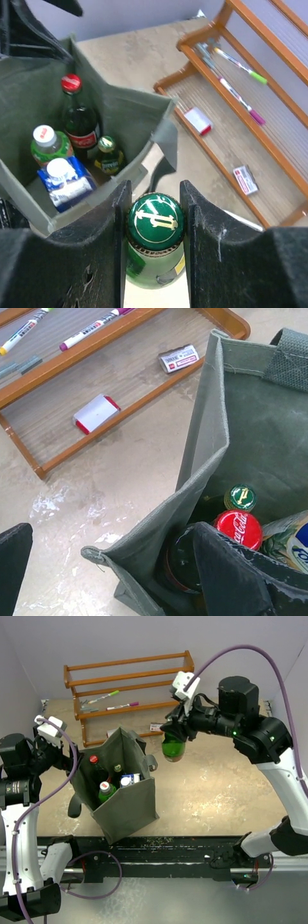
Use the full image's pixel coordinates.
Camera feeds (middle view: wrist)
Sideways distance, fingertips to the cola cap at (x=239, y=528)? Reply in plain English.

It's 71 mm to the right.

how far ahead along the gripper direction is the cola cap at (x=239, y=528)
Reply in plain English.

Close to 6 mm.

